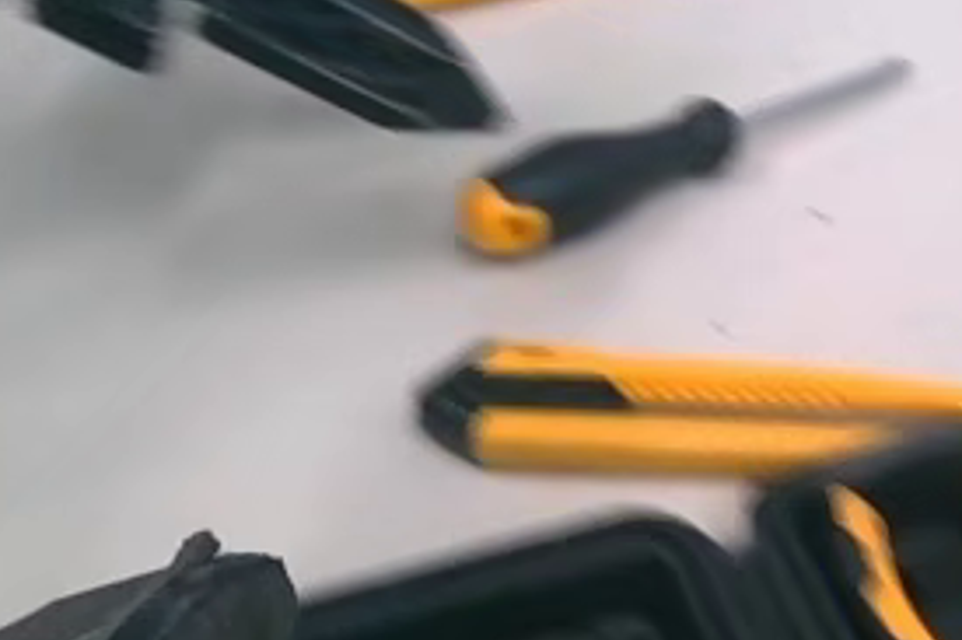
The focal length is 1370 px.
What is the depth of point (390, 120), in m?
0.324
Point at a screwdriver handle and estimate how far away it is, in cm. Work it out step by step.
Position in the image: (564, 187)
Edges: (583, 136), (618, 212)
Size in the image = √((618 − 583)² + (212 − 136)²) = 84 px
Actual size ≈ 2.2 cm
Depth = focal length × actual size ÷ size in the image = 1370 × 2.2 ÷ 84 = 35.9 cm
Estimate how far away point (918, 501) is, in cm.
27.2
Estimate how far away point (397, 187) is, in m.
0.384
